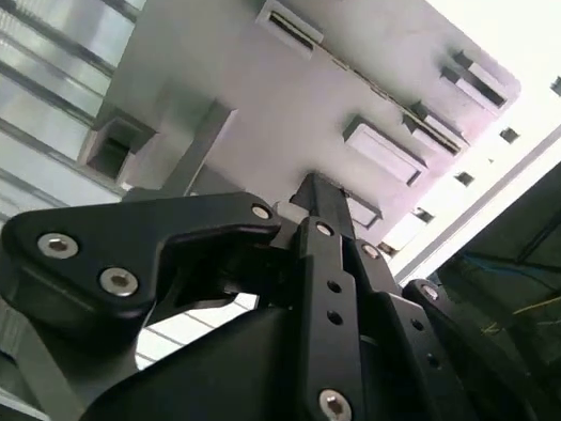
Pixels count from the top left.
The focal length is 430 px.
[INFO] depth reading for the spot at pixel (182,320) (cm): 39
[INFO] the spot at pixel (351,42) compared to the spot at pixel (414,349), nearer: spot at pixel (414,349)
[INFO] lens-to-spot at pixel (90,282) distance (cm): 7
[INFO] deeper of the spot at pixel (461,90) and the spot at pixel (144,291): spot at pixel (461,90)
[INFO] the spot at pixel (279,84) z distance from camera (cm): 27
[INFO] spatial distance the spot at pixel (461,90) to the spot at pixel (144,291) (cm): 25
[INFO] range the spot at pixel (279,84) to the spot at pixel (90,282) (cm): 22
